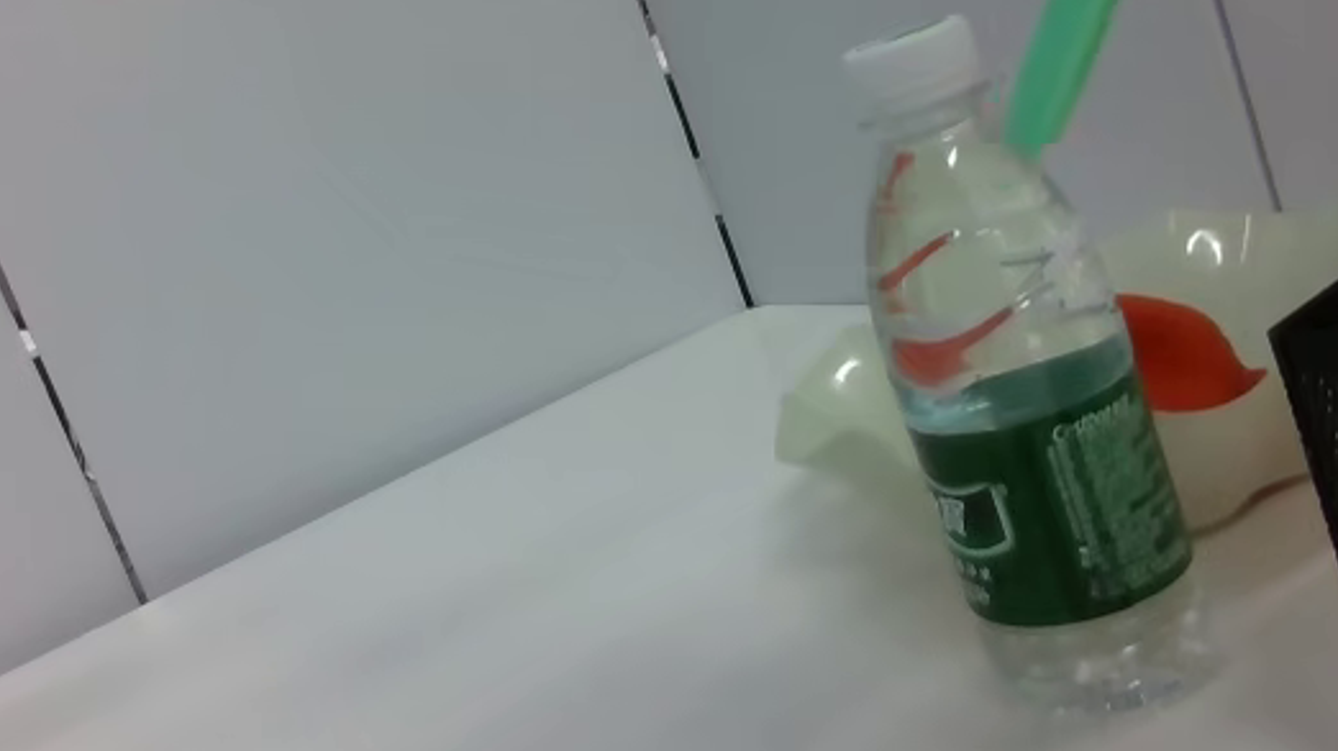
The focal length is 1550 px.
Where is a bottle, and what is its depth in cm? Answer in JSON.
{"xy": [1003, 331], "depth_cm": 37.3}
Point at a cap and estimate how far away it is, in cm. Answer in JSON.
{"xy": [924, 67], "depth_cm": 37.0}
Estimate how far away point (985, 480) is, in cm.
38.3
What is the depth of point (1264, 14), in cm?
59.5
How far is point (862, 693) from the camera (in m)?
0.447
